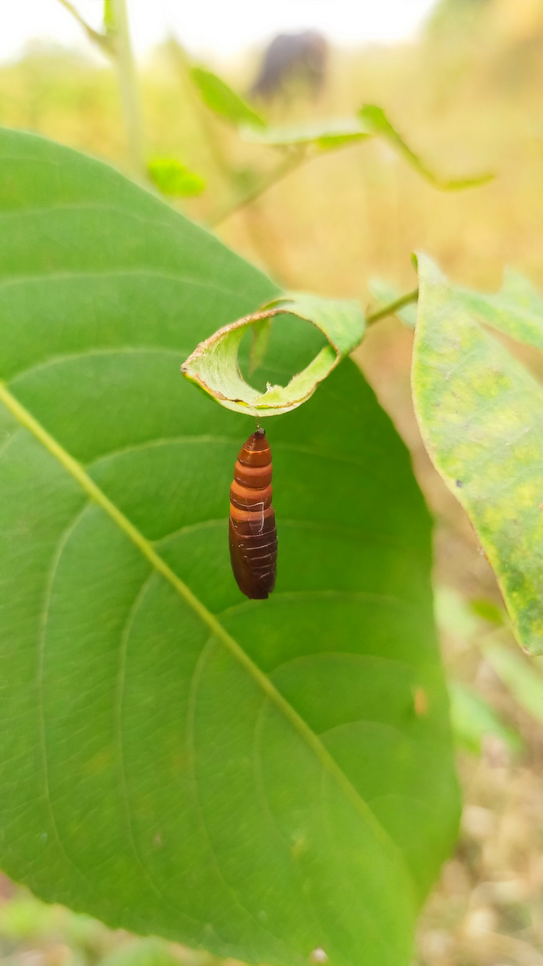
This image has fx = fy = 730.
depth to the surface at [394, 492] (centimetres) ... 11.6
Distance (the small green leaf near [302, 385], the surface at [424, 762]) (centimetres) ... 7.5
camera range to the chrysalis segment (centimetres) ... 10.6
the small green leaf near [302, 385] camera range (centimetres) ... 8.2
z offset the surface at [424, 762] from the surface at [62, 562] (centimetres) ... 2.0
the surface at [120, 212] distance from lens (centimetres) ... 10.5
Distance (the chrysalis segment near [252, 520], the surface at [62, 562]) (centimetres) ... 2.8
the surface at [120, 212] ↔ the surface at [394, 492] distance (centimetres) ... 5.9
